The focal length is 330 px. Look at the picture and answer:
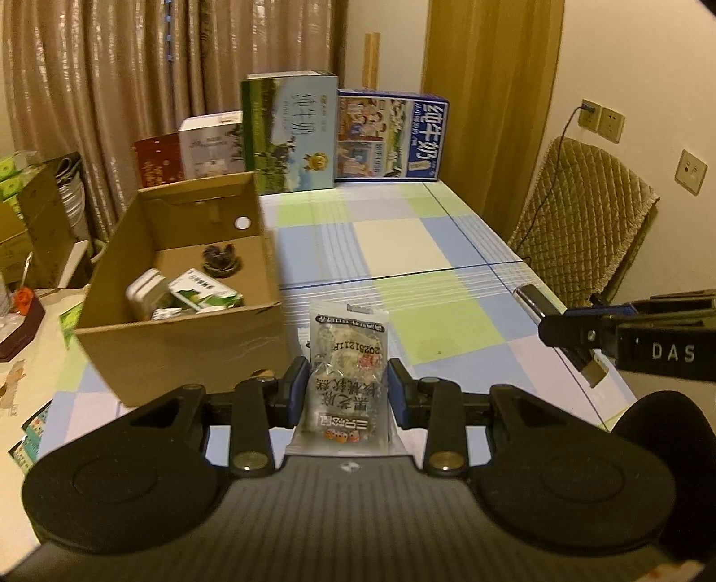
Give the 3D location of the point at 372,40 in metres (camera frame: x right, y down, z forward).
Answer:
(0.059, -0.900, 0.957)

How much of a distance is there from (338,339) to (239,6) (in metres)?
1.65

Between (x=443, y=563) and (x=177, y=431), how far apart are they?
2.51 inches

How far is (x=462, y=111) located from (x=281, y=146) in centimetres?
54.4

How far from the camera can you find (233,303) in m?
0.42

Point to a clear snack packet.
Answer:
(347, 358)

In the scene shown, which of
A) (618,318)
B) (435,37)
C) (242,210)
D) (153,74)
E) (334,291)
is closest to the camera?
(618,318)

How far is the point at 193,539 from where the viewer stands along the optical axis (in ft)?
0.12

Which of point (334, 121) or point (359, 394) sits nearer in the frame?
point (359, 394)

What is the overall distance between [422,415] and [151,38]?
175.1 centimetres

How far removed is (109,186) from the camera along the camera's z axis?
4.360ft

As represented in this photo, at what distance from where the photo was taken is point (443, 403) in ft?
0.29

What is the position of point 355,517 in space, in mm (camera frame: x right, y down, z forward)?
(0, 38, 47)

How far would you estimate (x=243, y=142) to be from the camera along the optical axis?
0.63 meters

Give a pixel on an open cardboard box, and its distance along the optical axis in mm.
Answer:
[179, 331], 268 mm

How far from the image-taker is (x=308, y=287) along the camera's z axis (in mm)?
512

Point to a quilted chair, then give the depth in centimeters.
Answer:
[582,215], 82.2 centimeters

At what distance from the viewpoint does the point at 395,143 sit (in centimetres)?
76.9

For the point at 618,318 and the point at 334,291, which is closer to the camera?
the point at 618,318

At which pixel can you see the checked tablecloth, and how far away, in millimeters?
[403,237], 635 millimeters

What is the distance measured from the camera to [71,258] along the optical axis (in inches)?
40.57
